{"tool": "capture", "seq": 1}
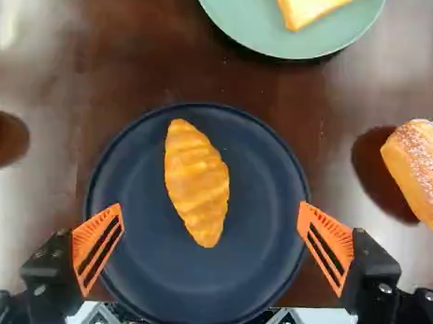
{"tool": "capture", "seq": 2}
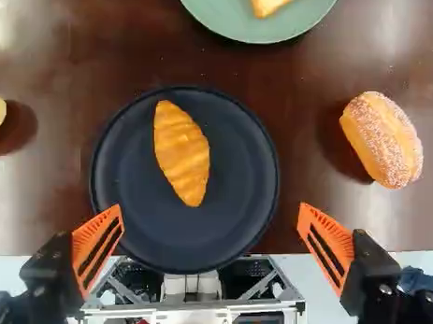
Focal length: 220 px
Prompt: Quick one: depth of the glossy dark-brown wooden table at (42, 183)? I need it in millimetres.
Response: About 317 millimeters from the camera.

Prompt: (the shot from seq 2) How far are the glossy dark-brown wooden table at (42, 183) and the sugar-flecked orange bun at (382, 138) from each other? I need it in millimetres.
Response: I get 459 millimeters.

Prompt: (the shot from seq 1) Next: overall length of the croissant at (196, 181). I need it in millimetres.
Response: My estimate is 126 millimeters.

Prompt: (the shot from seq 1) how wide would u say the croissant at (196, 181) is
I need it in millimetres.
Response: About 68 millimeters across.

